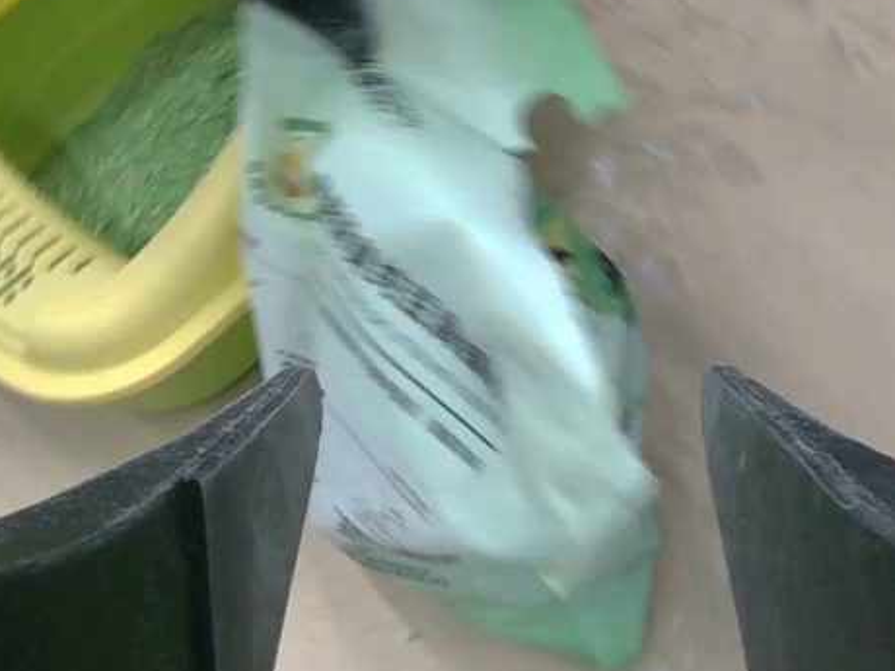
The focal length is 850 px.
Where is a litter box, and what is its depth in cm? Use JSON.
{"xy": [98, 327], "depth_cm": 35.4}
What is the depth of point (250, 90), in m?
0.332
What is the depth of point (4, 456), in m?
0.441
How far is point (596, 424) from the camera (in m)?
0.232
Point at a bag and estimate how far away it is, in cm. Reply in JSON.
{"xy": [436, 290], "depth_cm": 25.8}
